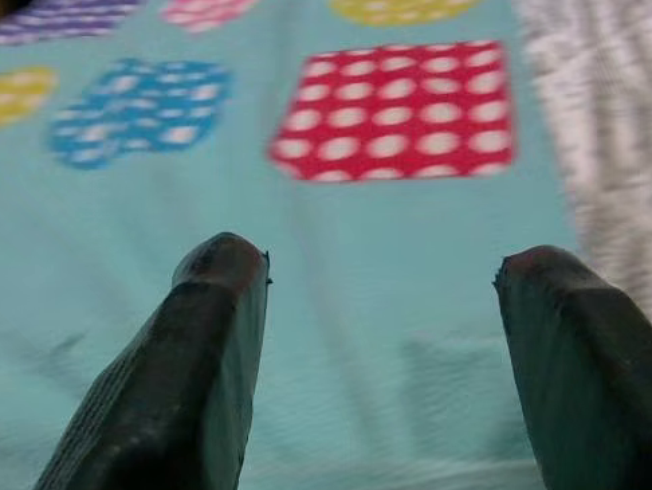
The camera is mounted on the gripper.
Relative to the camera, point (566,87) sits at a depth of 13 inches.
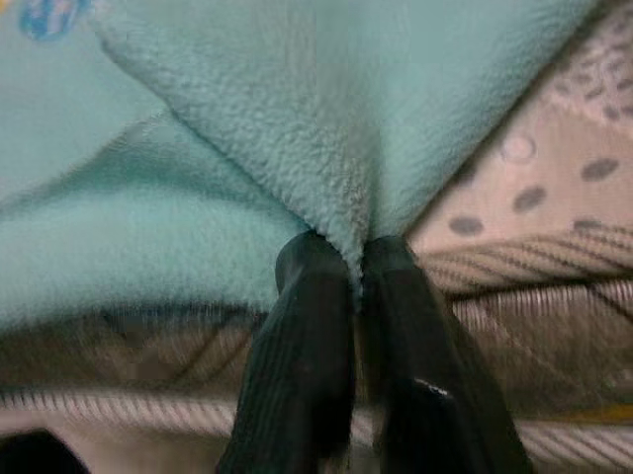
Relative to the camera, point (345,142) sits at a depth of 4 inches.
